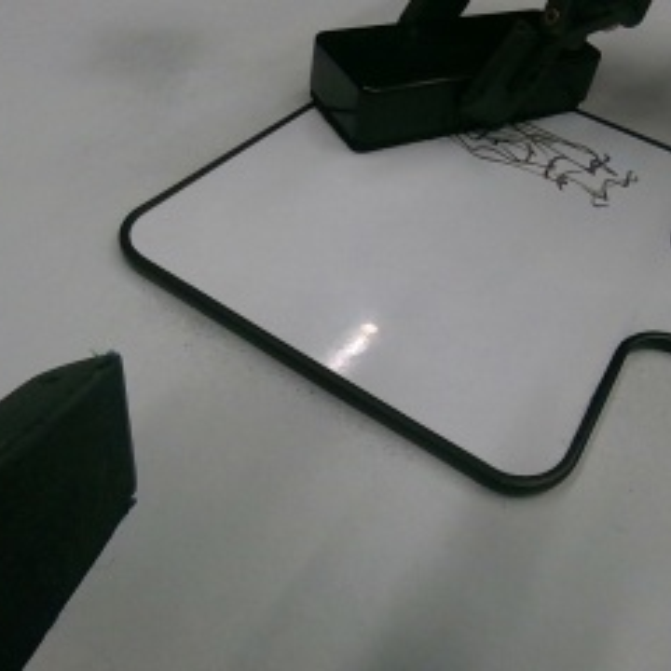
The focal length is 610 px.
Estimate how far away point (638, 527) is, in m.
0.157
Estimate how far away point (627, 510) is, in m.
0.160
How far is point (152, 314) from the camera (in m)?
0.186
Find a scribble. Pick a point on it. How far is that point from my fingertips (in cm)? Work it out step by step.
Where the fingertips would meet: pixel (423, 376), depth ≈ 11.4 cm
Scribble: pixel (518, 146), depth ≈ 26.4 cm
Ahead = object depth - fingertip depth = 26.4 - 11.4 = 15.0 cm
Right of the fingertips ≈ 5.4 cm
Down from the fingertips ≈ -9.0 cm
Straight-line distance = sqrt(ahead^2 + right^2 + down^2) = sqrt(15.0^2 + 5.4^2 + (-9.0)^2) = 18.3 cm
